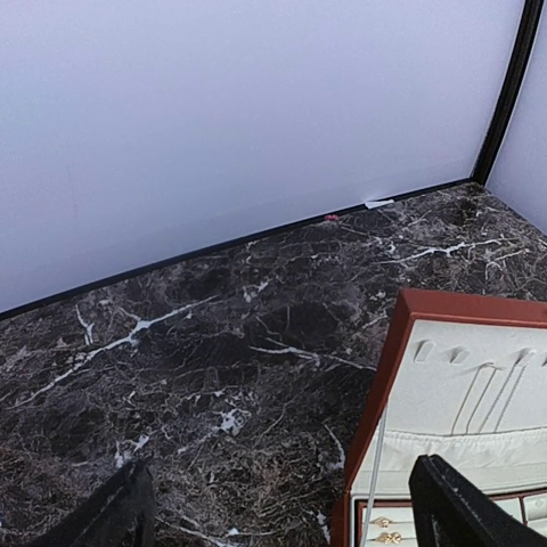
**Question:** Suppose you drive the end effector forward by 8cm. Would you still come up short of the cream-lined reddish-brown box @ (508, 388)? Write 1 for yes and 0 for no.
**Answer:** 1

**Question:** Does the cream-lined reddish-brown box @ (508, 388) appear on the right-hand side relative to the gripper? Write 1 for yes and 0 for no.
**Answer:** 1

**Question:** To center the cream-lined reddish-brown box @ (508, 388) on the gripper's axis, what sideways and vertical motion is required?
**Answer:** right 16.3cm, down 8.2cm

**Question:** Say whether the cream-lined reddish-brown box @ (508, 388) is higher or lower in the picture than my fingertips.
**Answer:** higher

